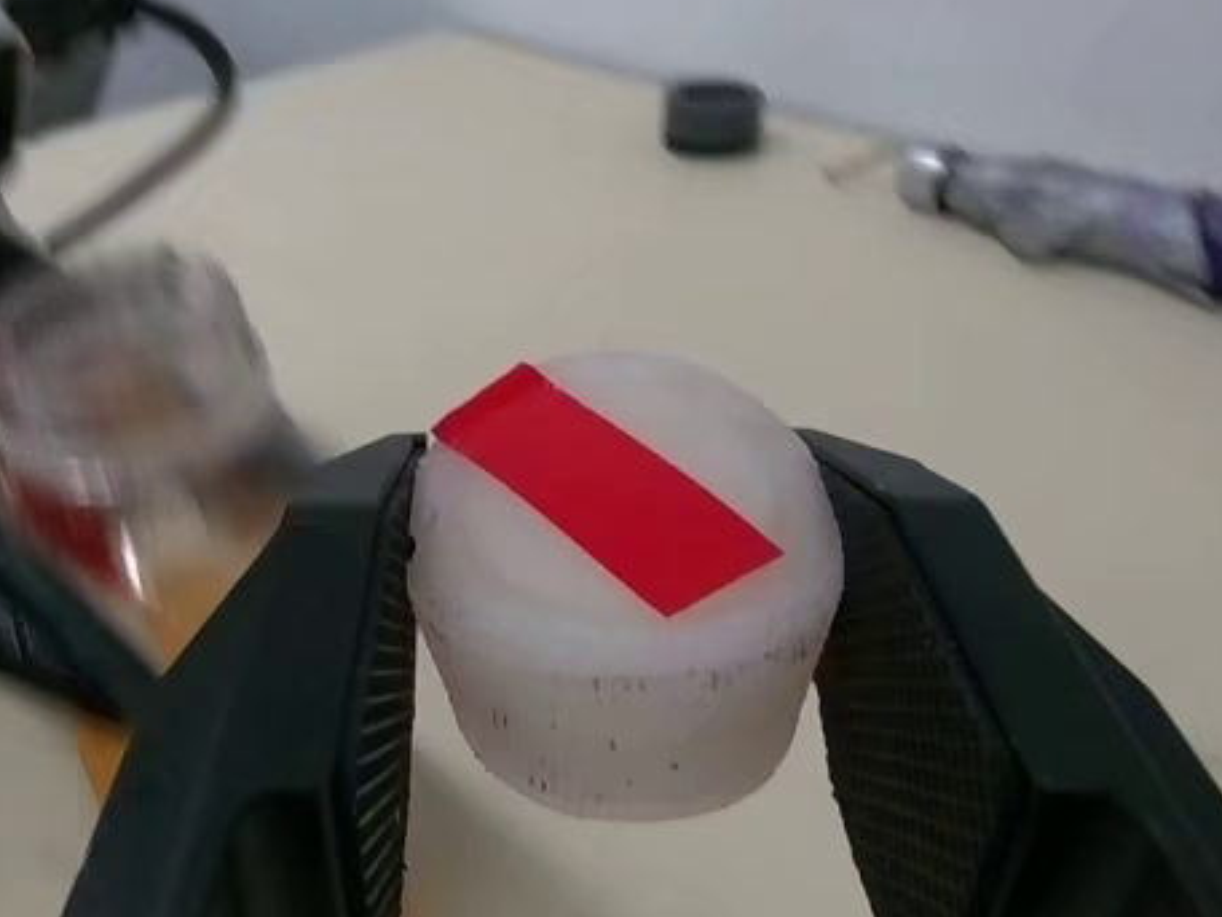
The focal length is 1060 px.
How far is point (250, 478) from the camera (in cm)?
16.1
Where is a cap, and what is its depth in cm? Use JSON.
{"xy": [623, 572], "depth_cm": 8.0}
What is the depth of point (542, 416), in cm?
9.3
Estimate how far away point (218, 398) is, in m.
0.158
